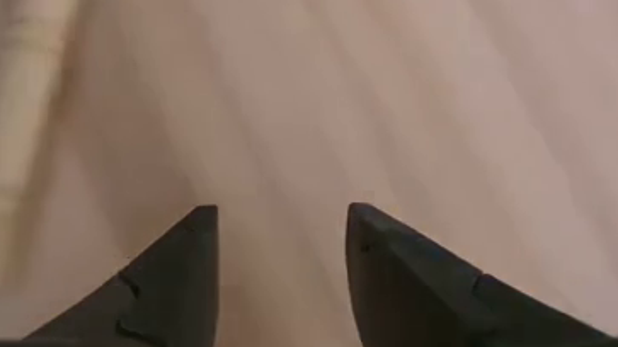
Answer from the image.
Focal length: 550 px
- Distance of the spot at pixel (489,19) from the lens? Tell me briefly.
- Around 19.8 cm.
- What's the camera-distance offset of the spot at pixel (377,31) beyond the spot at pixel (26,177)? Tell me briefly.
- 4.1 cm.
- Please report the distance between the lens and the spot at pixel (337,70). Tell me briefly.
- 18.2 cm or so.
